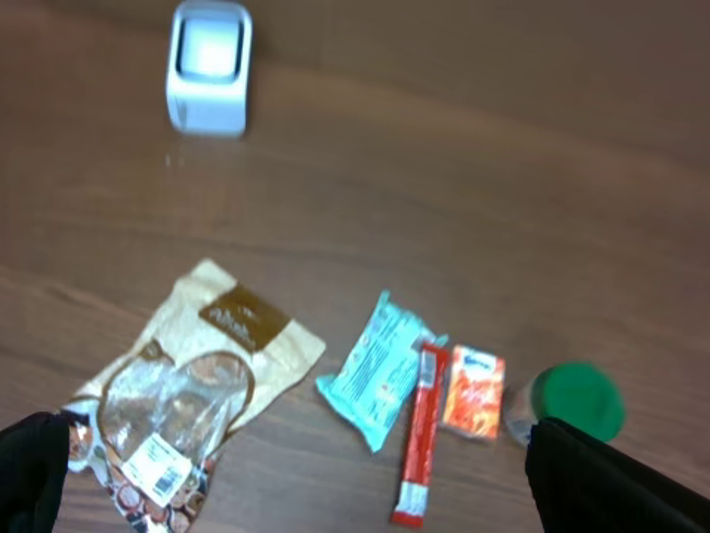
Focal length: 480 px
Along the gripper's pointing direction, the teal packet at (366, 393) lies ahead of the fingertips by 27.7 cm.
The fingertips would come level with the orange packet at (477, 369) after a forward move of 29.9 cm.
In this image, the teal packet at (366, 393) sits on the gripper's right.
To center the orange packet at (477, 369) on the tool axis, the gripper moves 16.4 cm right and 20.6 cm down.
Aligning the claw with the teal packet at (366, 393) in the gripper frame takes 5.8 cm right and 21.6 cm down.
